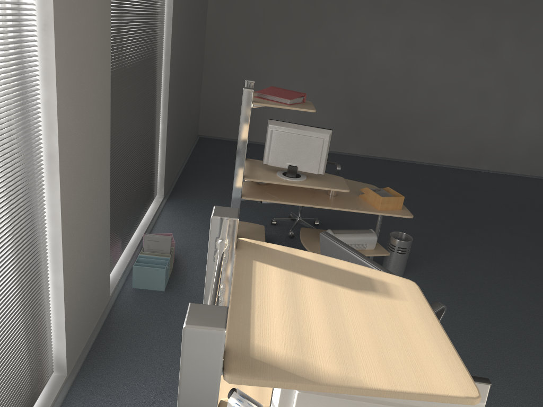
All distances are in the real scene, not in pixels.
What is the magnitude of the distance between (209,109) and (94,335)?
18.1 ft

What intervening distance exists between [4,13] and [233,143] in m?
6.33

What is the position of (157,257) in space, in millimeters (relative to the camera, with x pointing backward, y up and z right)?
(-3723, -426, -905)

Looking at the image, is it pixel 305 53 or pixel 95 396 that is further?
pixel 305 53

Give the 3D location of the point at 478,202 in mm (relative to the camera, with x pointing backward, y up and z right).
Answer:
(-6729, 11, 2963)

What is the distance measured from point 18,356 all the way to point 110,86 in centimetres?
157

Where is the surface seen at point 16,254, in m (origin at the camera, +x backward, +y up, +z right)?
(-2.01, -0.22, -1.09)

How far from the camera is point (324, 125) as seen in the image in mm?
8110

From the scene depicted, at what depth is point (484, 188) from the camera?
24.4ft

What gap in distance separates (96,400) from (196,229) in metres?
2.30

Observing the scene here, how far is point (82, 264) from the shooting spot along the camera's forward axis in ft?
8.83

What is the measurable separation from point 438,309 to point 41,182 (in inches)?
80.8

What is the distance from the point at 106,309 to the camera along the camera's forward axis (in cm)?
328

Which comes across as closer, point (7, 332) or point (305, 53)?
point (7, 332)

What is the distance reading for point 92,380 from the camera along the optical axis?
2702 millimetres

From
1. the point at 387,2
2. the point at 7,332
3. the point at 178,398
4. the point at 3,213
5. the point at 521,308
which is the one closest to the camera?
the point at 178,398

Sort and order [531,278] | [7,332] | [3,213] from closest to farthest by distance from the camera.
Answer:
[3,213], [7,332], [531,278]

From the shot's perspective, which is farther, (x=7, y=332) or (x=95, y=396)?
(x=95, y=396)

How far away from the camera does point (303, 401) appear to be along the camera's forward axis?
114 cm

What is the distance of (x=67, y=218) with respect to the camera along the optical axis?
2369 mm

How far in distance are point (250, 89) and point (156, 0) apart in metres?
1.47

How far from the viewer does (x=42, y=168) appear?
2158mm

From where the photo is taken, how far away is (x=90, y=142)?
8.53ft
